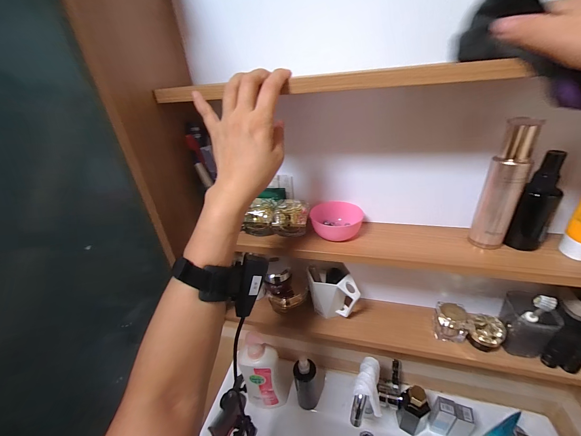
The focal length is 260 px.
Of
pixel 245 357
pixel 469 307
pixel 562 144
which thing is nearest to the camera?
pixel 562 144

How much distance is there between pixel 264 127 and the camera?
27.7cm

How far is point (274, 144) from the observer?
285mm

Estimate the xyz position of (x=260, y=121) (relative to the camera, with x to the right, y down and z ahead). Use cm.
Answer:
(-3.3, -10.4, 27.6)

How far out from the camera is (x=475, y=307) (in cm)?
49.2

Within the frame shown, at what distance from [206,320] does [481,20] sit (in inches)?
15.53

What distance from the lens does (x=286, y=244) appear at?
0.439m

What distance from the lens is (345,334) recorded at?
50.7cm

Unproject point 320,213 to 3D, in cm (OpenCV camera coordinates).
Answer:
(5.2, -0.8, 45.2)

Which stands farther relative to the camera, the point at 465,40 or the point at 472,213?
the point at 472,213

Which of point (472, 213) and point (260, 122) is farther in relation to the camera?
point (472, 213)

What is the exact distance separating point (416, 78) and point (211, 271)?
0.946 ft

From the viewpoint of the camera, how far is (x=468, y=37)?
0.812 feet

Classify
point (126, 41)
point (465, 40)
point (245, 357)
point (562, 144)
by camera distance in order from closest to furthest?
1. point (465, 40)
2. point (126, 41)
3. point (562, 144)
4. point (245, 357)

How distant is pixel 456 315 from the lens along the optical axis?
0.460 metres

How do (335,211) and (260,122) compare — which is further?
(335,211)

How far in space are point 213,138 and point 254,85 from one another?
7.6cm

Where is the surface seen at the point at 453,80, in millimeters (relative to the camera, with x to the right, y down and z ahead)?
(162, -136, 253)

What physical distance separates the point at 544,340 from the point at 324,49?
608 millimetres

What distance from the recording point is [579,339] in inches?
15.32

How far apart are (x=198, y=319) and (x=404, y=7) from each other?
0.563m

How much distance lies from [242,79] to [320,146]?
18.4 cm

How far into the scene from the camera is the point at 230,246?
27.3 cm
